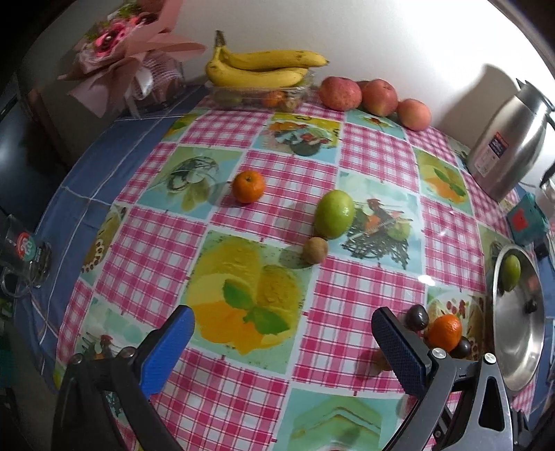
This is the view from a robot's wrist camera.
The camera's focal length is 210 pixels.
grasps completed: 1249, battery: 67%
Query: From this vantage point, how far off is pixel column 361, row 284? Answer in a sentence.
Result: The camera sees pixel column 361, row 284 at a depth of 7.7 inches.
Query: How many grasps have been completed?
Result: 1249 grasps
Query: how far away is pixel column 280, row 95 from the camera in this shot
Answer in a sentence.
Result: Measured from the camera, pixel column 280, row 95 is 11.5 inches away.
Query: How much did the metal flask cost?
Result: Can't tell from the photo.
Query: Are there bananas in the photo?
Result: Yes, there are bananas at the back of the table.
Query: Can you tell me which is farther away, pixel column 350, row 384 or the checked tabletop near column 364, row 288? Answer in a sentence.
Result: In terms of distance to the camera, between pixel column 350, row 384 and the checked tabletop near column 364, row 288 the larger belongs to the checked tabletop near column 364, row 288.
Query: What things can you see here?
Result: Fruit, a patterned tablecloth, a metal bowl, a wrapped bouquet, a metal flask and black gripper fingers.
